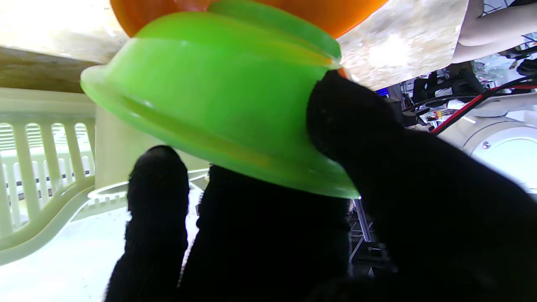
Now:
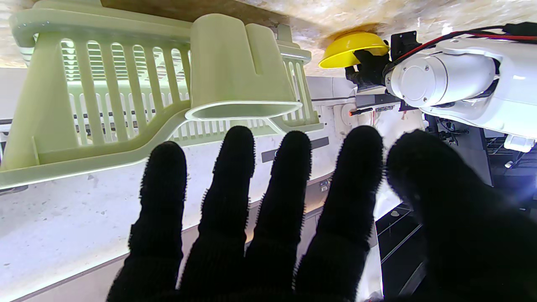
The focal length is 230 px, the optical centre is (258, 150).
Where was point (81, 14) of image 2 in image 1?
out of view
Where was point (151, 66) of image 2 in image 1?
[48, 140]
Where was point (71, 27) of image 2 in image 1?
out of view
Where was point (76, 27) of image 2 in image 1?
out of view
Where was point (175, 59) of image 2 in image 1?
[80, 131]
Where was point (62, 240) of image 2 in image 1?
out of view
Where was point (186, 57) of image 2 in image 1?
[92, 131]
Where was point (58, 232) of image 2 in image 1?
out of view
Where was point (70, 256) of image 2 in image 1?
out of view
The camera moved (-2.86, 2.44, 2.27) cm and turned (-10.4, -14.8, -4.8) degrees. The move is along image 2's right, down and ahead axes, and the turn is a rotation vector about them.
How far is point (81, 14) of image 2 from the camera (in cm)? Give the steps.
Same point in image 1: out of view, so can't triangulate
Estimated depth: about 20.8 cm
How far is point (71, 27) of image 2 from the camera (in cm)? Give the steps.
Same point in image 1: out of view, so can't triangulate
Estimated depth: about 20.8 cm
